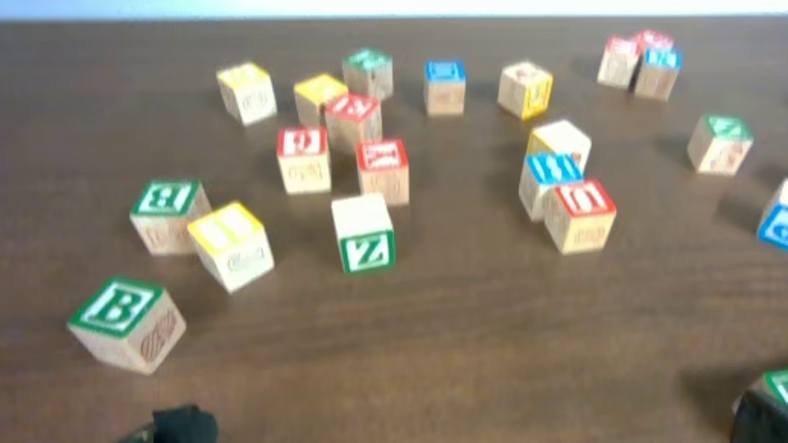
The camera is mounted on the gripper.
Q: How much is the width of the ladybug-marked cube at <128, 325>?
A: 4.4 centimetres
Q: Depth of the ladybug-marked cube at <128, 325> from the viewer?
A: 21.7 centimetres
